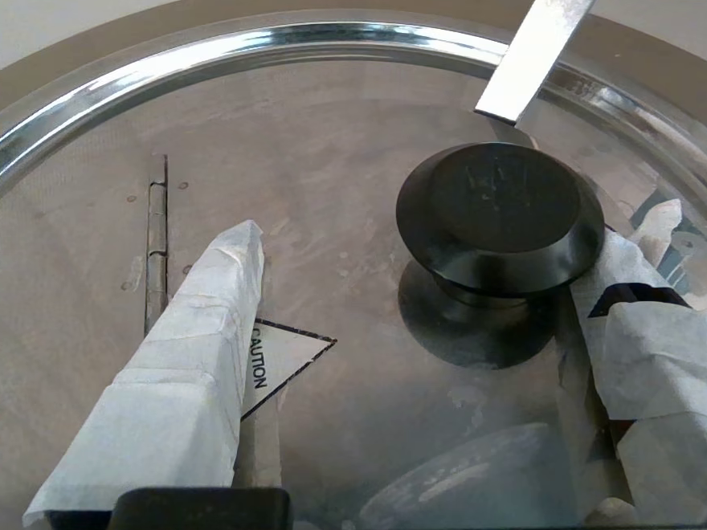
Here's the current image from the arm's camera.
What depth does the camera see the stainless lid near (330,209) at, in centimetres?
Answer: 12.8
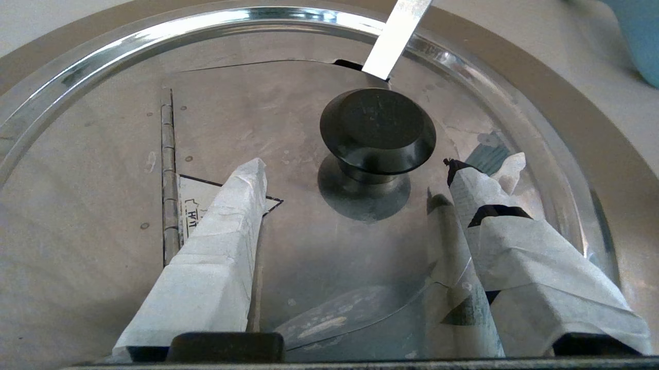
What depth does the camera see pixel (109,178) at, in centimetres?
Answer: 13.0
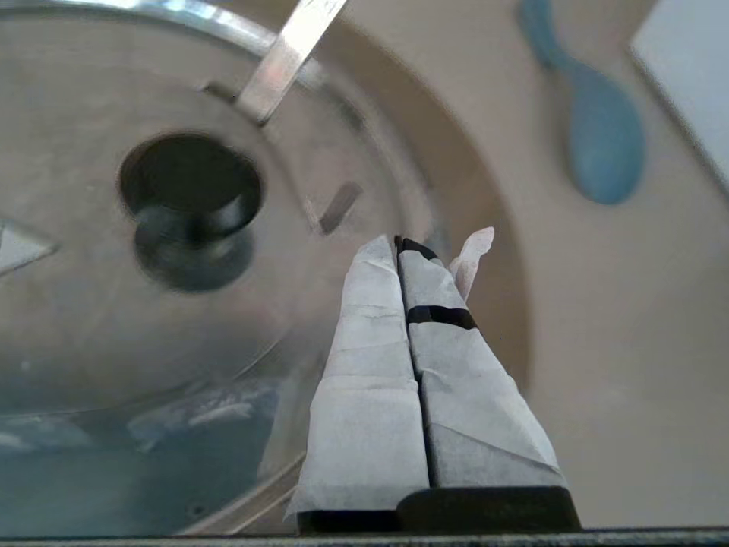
What depth does the camera see the knob near (192,189) at, in centimetres?
Answer: 14.4
